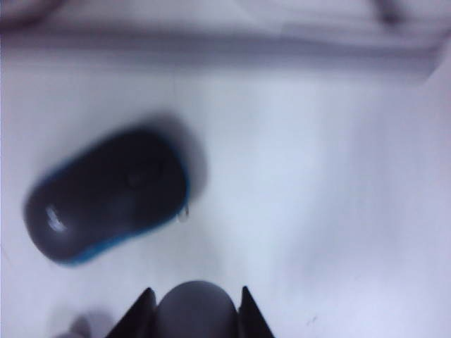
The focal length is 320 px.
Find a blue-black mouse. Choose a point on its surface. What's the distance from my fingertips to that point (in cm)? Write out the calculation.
Where the fingertips would meet: at (199, 292), depth ≈ 9.6 cm
Blue-black mouse: at (124, 186), depth ≈ 17.0 cm
Forward = object depth − fingertip depth = 17.0 − 9.6 = 7.4 cm
Right of the fingertips ≈ -4.7 cm
Down from the fingertips ≈ -2.7 cm
Distance = √(forward² + right² + down²) = √(7.4² + (-4.7)² + (-2.7)²) = 9.2 cm
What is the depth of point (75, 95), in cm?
20.4
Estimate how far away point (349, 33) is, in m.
0.180
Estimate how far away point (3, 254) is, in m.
0.212
